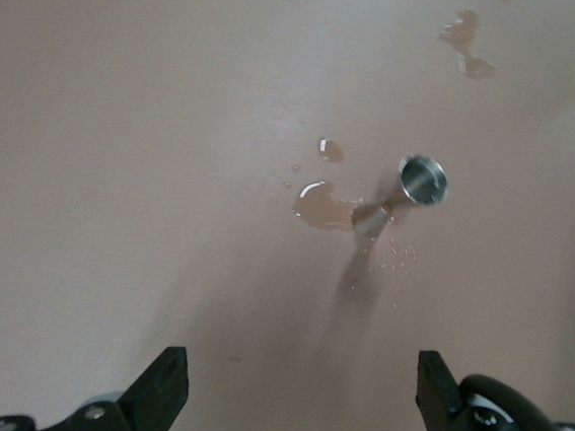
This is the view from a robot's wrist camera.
- Estimate the sideways and vertical offset of the jigger at x=420, y=187 from the gripper's line of sight. Use millimeters.
= 92 right, 76 up
